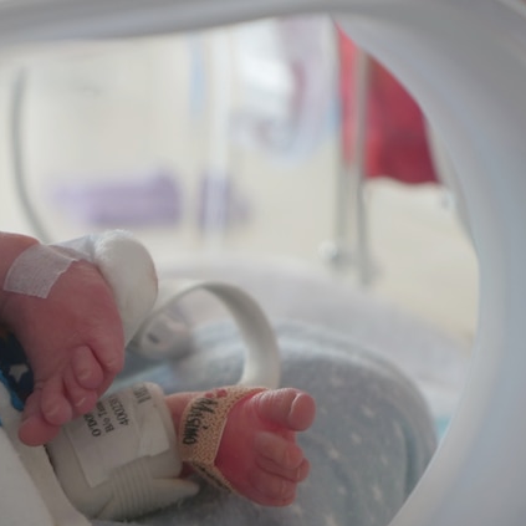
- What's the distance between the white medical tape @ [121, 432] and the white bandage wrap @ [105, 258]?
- 6.2 centimetres
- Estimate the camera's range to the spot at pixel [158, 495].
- 61.0 centimetres
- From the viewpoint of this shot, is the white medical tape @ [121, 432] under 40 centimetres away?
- no
